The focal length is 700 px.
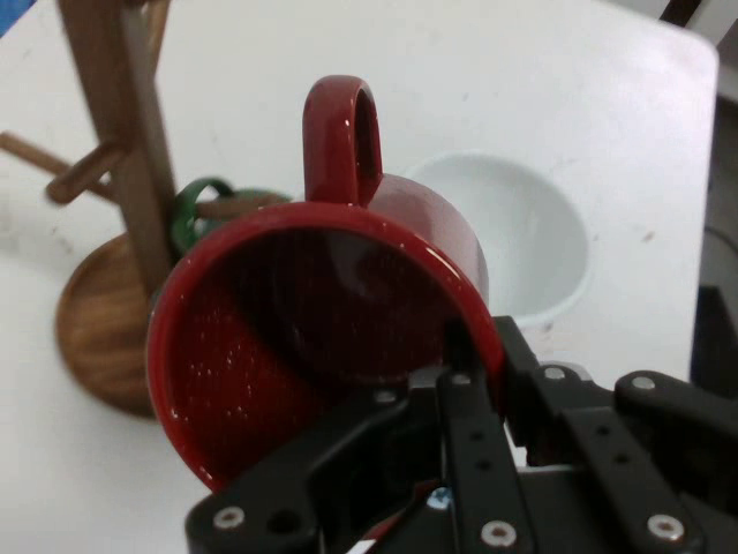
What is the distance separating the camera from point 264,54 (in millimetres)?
630

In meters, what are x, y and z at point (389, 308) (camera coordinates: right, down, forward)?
(0.007, 0.011, 0.236)

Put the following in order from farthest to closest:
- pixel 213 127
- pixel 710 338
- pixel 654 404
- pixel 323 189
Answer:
pixel 710 338 → pixel 213 127 → pixel 323 189 → pixel 654 404

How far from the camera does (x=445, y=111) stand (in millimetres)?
638

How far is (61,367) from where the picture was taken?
0.43 m

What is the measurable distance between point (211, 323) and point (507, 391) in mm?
92

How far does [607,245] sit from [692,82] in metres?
0.26

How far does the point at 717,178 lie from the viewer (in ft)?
5.50

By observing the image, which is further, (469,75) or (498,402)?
(469,75)

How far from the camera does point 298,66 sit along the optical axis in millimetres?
631

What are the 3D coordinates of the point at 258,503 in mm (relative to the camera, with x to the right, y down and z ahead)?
(-18, 37, 114)

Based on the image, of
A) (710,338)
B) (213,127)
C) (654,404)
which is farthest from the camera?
(710,338)

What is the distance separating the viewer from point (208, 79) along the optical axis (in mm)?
601

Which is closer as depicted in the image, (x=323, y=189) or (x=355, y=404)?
(x=355, y=404)

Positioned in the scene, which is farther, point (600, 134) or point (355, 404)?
point (600, 134)

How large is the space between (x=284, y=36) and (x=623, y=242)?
1.166 feet

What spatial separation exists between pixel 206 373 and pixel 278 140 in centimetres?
39.7

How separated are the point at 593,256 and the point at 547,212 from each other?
0.181ft

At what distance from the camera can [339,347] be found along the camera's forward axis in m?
0.25

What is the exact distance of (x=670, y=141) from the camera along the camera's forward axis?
2.194ft

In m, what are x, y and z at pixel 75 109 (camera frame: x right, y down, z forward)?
(-0.233, -0.133, 0.559)

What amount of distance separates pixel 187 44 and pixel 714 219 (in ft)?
4.50

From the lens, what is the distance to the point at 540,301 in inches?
19.10
